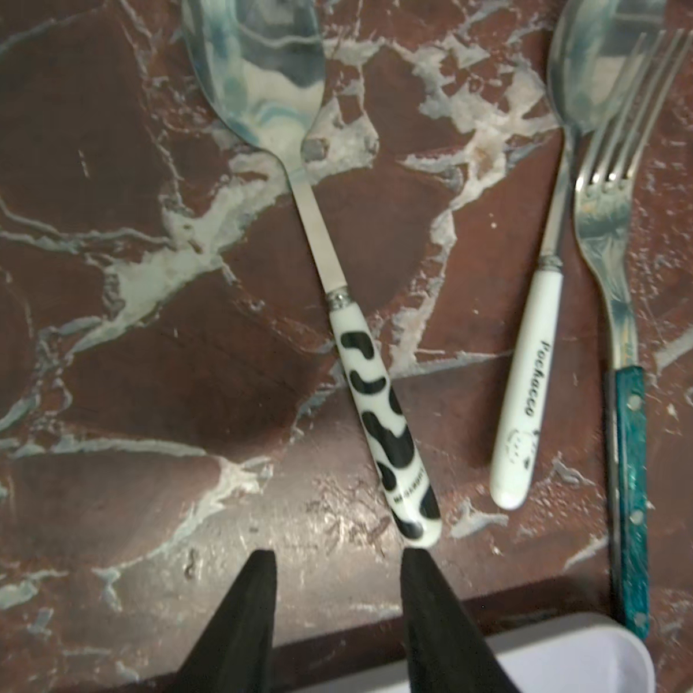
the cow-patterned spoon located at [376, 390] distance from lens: 4.8 inches.
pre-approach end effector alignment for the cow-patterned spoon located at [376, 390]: 0.5 inches right, 0.8 inches up.
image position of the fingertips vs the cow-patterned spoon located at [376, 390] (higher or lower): Lower.
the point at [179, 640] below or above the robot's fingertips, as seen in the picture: Below.
